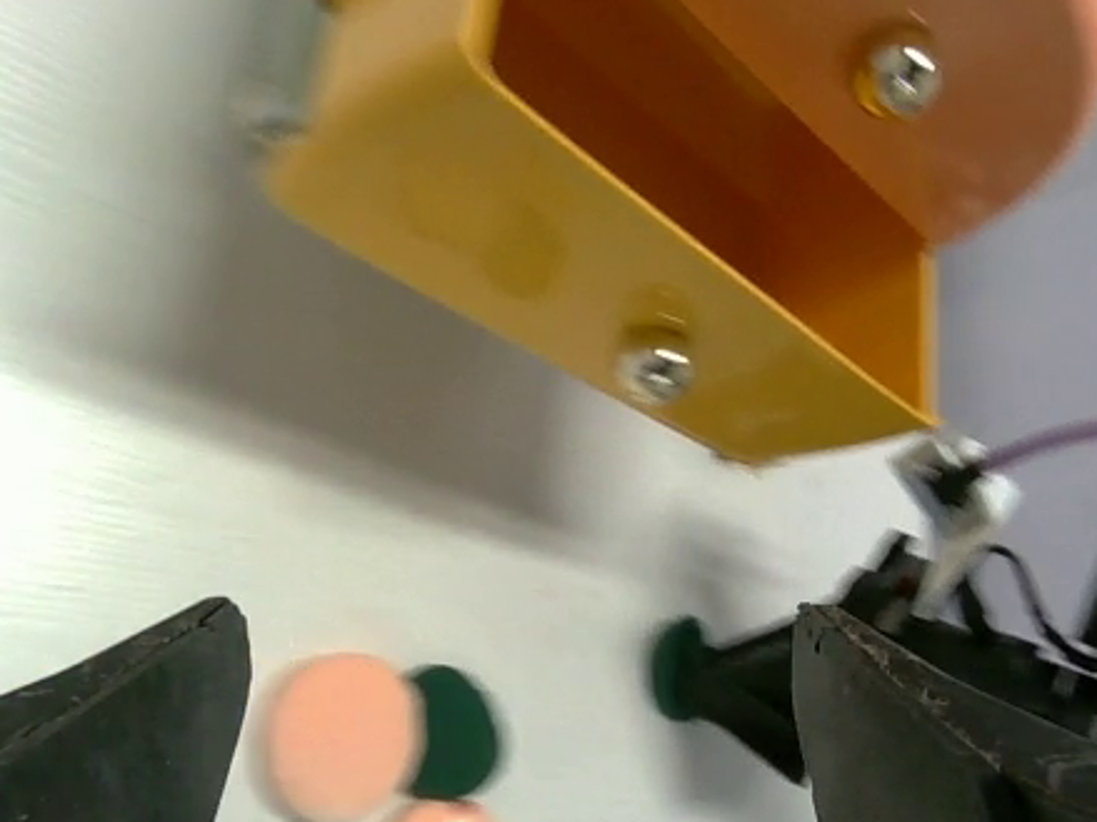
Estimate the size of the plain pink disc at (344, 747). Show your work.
Real size ≈ 5.7 cm
Endpoints: (344, 655), (344, 820)
Apparent size = 820 - 655 = 165 px
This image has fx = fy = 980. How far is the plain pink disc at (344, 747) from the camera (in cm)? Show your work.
Distance = focal length * real size / apparent size = 980 * 5.7 / 165 = 33.9 cm
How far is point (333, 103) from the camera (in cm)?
22.4
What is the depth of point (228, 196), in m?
0.347
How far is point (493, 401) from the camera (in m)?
0.428
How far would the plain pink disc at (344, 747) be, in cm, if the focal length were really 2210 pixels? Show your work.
Distance = focal length * real size / apparent size = 2210 * 5.7 / 165 = 76.3 cm
